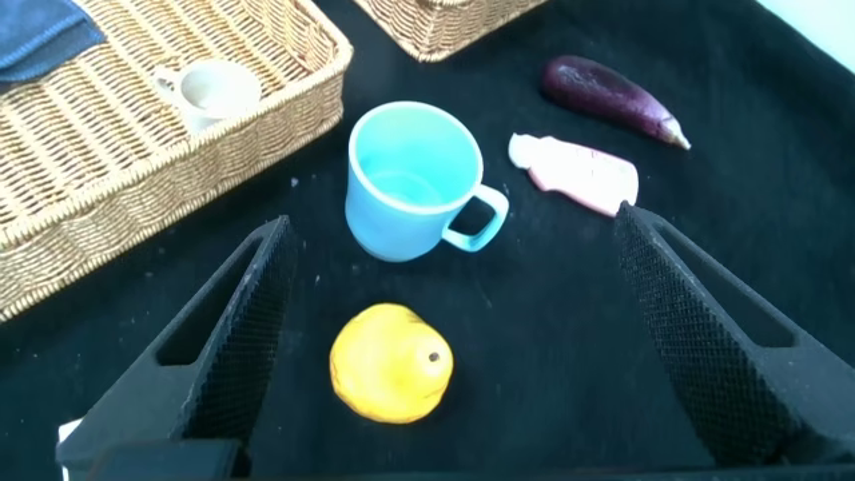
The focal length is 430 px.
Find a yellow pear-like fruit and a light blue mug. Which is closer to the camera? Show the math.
Yellow pear-like fruit: at (390, 354), depth ≈ 23.0 cm
Light blue mug: at (417, 162), depth ≈ 31.3 cm
Depths: 23.0 < 31.3
Answer: yellow pear-like fruit
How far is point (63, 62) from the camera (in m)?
0.317
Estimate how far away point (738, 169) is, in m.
0.459
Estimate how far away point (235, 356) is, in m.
0.083
